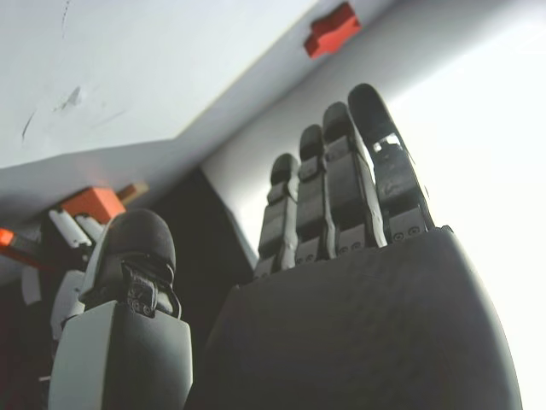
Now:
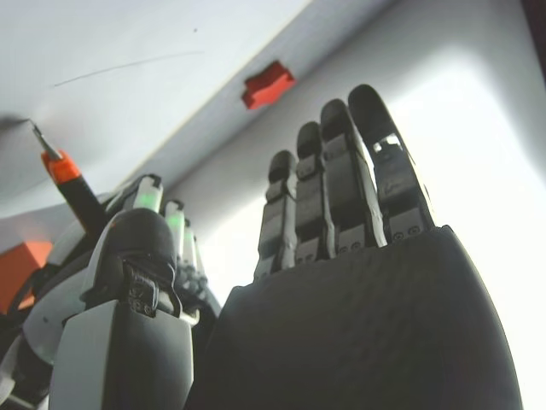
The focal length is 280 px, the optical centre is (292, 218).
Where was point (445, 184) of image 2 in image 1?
[513, 148]
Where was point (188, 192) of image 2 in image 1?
[237, 151]
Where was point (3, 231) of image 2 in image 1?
[78, 168]
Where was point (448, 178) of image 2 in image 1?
[516, 141]
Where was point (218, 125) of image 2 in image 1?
[276, 76]
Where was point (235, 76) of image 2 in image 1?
[305, 15]
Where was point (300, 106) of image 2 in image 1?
[359, 59]
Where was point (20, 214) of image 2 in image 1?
[95, 152]
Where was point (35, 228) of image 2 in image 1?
[103, 170]
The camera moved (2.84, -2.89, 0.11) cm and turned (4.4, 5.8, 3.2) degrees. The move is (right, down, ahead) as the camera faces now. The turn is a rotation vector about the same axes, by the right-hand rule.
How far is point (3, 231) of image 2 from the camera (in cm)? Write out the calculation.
Same point in image 1: (78, 168)
Lens distortion: too large to triangulate
Depth by eye ≈ 25.8 cm
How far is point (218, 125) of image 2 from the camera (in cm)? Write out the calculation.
Same point in image 1: (276, 76)
Lens distortion: small
Without the rotation = (276, 76) rotated by (-4.4, -5.8, -3.2) degrees = (241, 102)
Shift in x = 241 - 218 = 23 px
Pixels from centre = 241 - 292 = -51 px
Depth = (focal length × move right - pixels from centre × move ahead) / shift = (280 × 2.84 - (-51) × 0.11) / 23 = (795.2 - (-5.61)) / 23 = 800.81 / 23 = 34.8 cm
